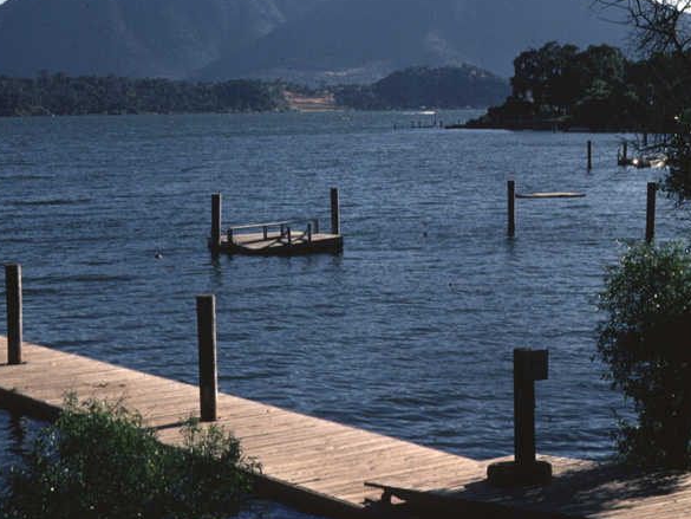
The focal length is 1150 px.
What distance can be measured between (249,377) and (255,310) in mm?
9531

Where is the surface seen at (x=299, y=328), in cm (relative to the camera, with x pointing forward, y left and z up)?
(3118, 125, -185)

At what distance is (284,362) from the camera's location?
26.4 metres

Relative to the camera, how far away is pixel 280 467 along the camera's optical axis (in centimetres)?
1520

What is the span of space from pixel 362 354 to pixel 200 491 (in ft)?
57.4

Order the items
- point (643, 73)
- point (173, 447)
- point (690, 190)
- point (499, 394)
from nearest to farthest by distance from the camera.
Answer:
point (173, 447) → point (690, 190) → point (643, 73) → point (499, 394)

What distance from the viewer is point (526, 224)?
199 ft

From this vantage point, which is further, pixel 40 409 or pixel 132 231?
pixel 132 231

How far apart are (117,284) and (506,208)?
3490 centimetres

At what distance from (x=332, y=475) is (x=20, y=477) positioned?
20.3 ft

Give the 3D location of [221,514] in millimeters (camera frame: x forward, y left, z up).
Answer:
(10078, 1084, -2228)

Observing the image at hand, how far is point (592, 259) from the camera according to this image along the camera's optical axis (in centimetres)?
4563

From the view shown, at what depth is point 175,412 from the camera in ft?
58.5

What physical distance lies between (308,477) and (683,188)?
6.03m

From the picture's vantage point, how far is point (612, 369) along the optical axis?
596 inches

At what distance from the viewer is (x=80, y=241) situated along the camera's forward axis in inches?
2141

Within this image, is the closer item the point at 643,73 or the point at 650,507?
the point at 650,507

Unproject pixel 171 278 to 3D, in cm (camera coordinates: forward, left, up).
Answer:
(4139, 626, -68)

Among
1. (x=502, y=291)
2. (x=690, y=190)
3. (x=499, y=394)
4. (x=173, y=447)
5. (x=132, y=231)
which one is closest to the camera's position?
(x=173, y=447)

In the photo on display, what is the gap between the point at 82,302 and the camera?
36173 millimetres

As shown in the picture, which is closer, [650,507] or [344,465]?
[650,507]

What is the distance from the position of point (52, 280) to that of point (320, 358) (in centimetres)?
1759

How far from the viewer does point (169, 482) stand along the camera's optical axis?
966 centimetres
